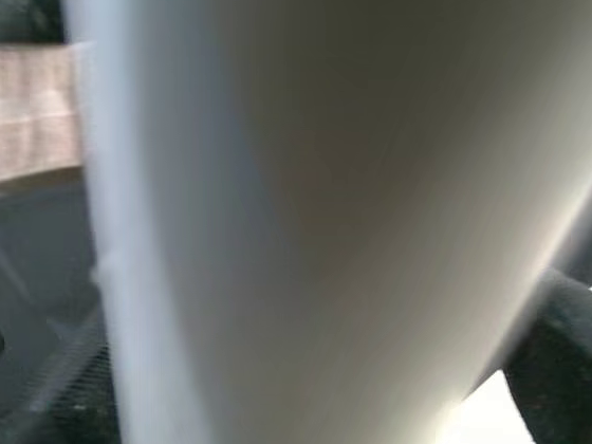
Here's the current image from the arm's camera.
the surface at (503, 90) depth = 0.04 metres
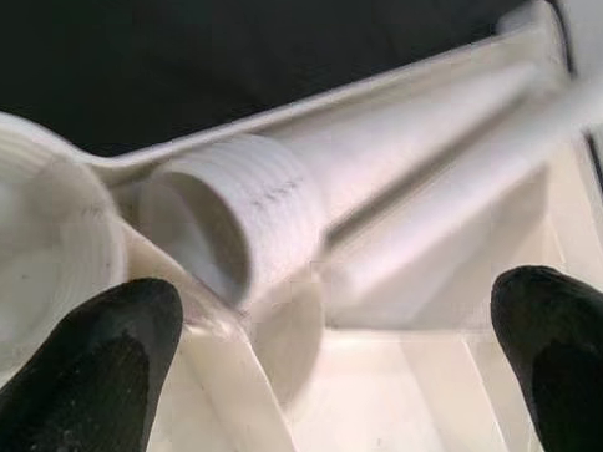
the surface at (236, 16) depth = 0.20 metres
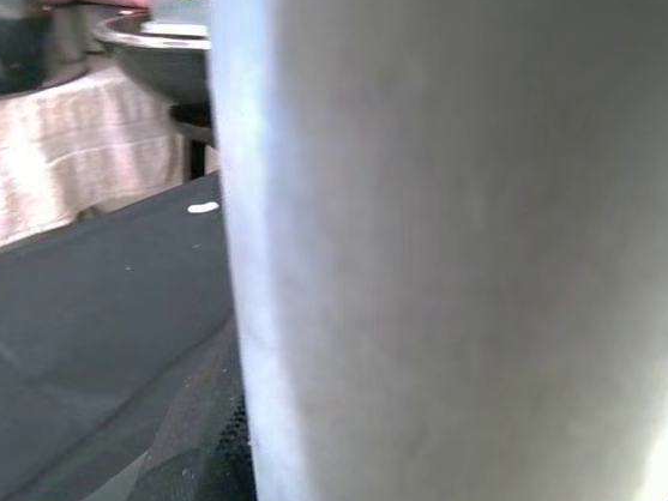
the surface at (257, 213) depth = 0.05 metres
